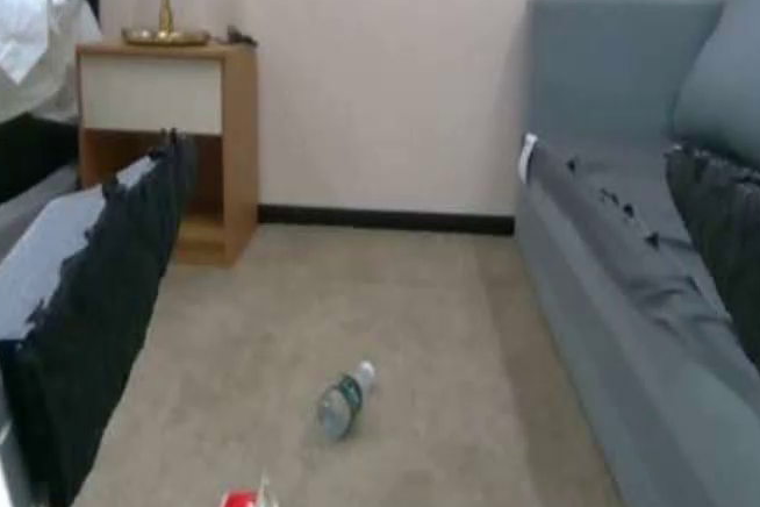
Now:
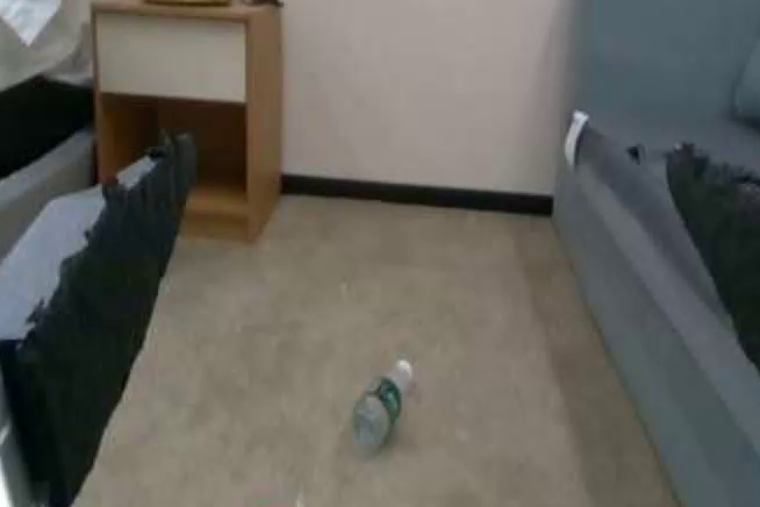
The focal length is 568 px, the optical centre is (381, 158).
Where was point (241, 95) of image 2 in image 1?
[217, 128]
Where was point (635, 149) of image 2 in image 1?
[572, 162]
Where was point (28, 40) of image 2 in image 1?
[17, 79]
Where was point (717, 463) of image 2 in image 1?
[630, 423]
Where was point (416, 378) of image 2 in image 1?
[378, 378]
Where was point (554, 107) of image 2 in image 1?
[513, 133]
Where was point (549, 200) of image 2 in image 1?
[510, 220]
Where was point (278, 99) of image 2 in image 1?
[253, 132]
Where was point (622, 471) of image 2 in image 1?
[562, 450]
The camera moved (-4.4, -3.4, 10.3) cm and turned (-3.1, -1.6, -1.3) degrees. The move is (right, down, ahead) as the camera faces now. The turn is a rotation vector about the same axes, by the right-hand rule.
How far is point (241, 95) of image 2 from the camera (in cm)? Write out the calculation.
In image 1: (217, 128)
Lens distortion: small, but non-square pixels can throw off triangulation
Depth by eye ~ 136.9 cm
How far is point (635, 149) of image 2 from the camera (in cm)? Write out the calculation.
In image 1: (572, 162)
Lens distortion: small
Corrected for the turn = (572, 162) rotated by (3.1, 1.6, 1.3) degrees = (590, 136)
Disparity in x = 590 - 635 = -45 px
Pixels from centre = 590 - 381 = 209 px
Depth = (focal length * move right - pixels from centre * move ahead) / disparity = (568 * (-4.4) - 209 * 10.3) / (-45) = (-2499.2 - 2152.7) / (-45) = -4651.9 / (-45) = 103.4 cm
